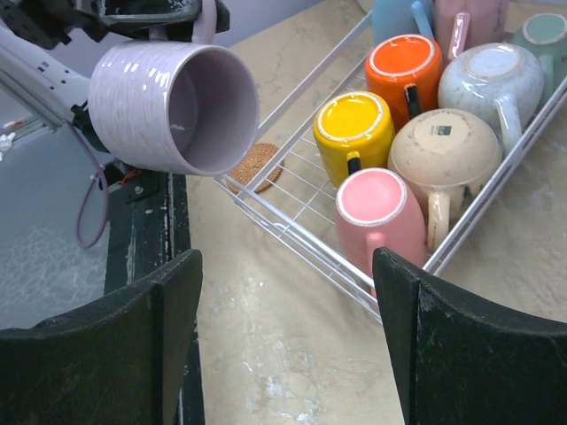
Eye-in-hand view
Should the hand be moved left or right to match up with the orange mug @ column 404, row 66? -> right
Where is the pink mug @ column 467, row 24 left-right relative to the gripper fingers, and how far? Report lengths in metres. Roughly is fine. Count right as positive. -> 0.20
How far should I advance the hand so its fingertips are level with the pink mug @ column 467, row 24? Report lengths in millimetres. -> 328
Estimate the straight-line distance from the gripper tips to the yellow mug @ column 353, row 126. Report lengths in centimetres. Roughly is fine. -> 24
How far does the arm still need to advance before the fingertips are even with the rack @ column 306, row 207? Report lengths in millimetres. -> 232
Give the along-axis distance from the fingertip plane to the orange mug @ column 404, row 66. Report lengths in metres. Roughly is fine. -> 0.28
